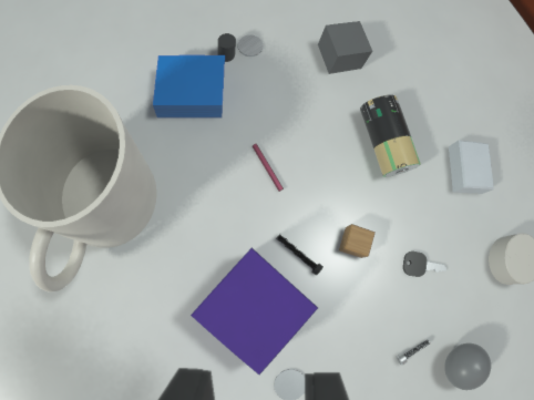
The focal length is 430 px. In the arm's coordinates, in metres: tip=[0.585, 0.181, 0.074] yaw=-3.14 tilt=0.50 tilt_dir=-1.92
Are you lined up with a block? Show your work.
Block: at (254, 311)
Spot straight below the gripper: (236, 327)
Error right in the image ≈ 0.010 m
Error up in the image ≈ 0.010 m
Image right, in the arm's axes = (cos(yaw), sin(yaw)) = (cos(-3.14), sin(-3.14)) = (-1.000, -0.002)
Image up, in the arm's axes = (-sin(yaw), cos(yaw)) = (0.002, -1.000)
Move = error right × image right + error up × image up = 0.010 × (-1.000, -0.002) + 0.010 × (0.002, -1.000) = (-0.010, -0.010) m
New position = tip + move = (0.585, 0.181) + (-0.010, -0.010) = (0.575, 0.171) m
Distance to move = √((-0.010)² + (-0.010)²) = 0.014 m
Lined up (within 0.02 m)? 0.014 < 0.02, so yes
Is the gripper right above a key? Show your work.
Key: at (419, 265)
Spot straight below the gripper: (236, 327)
Error right in the image ≈ 0.149 m
Error up in the image ≈ 0.045 m
Image right, in the arm's axes = (cos(yaw), sin(yaw)) = (cos(-3.14), sin(-3.14)) = (-1.000, -0.002)
Image up, in the arm's axes = (-sin(yaw), cos(yaw)) = (0.002, -1.000)
Move = error right × image right + error up × image up = 0.149 × (-1.000, -0.002) + 0.045 × (0.002, -1.000) = (-0.149, -0.045) m
New position = tip + move = (0.585, 0.181) + (-0.149, -0.045) = (0.436, 0.136) m
Distance to move = √((-0.149)² + (-0.045)²) = 0.156 m
Lined up (within 0.02 m)? 0.156 ≥ 0.02, so no
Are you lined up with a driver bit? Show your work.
Driver bit: at (267, 168)
Spot straight below the gripper: (236, 327)
Error right in the image ≈ 0.022 m
Error up in the image ≈ 0.118 m
Image right, in the arm's axes = (cos(yaw), sin(yaw)) = (cos(-3.14), sin(-3.14)) = (-1.000, -0.002)
Image up, in the arm's axes = (-sin(yaw), cos(yaw)) = (0.002, -1.000)
Move = error right × image right + error up × image up = 0.022 × (-1.000, -0.002) + 0.118 × (0.002, -1.000) = (-0.022, -0.118) m
New position = tip + move = (0.585, 0.181) + (-0.022, -0.118) = (0.563, 0.063) m
Distance to move = √((-0.022)² + (-0.118)²) = 0.120 m
Lined up (within 0.02 m)? 0.120 ≥ 0.02, so no
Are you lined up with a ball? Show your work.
Ball: at (467, 366)
Spot straight below the gripper: (236, 327)
Error right in the image ≈ 0.178 m
Error up in the image ≈ -0.037 m
Image right, in the arm's axes = (cos(yaw), sin(yaw)) = (cos(-3.14), sin(-3.14)) = (-1.000, -0.002)
Image up, in the arm's axes = (-sin(yaw), cos(yaw)) = (0.002, -1.000)
Move = error right × image right + error up × image up = 0.178 × (-1.000, -0.002) + (-0.037) × (0.002, -1.000) = (-0.178, 0.037) m
New position = tip + move = (0.585, 0.181) + (-0.178, 0.037) = (0.407, 0.218) m
Distance to move = √((-0.178)² + 0.037²) = 0.182 m
Lined up (within 0.02 m)? 0.182 ≥ 0.02, so no
